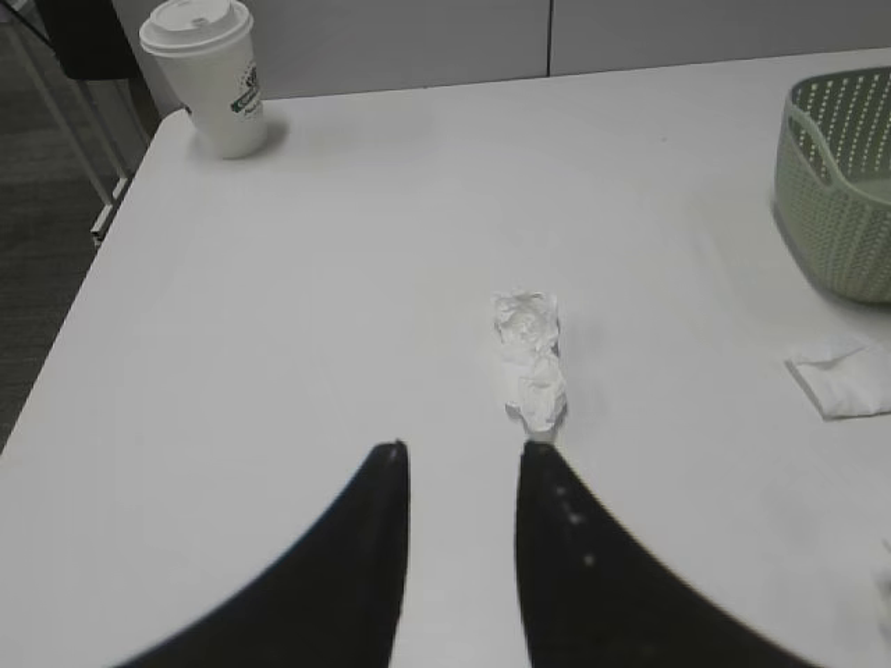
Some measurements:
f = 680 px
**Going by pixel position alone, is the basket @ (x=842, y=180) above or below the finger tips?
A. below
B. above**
B

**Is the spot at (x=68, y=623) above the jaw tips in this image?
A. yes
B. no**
B

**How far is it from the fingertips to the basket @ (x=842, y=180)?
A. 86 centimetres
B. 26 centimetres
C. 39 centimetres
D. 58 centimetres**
C

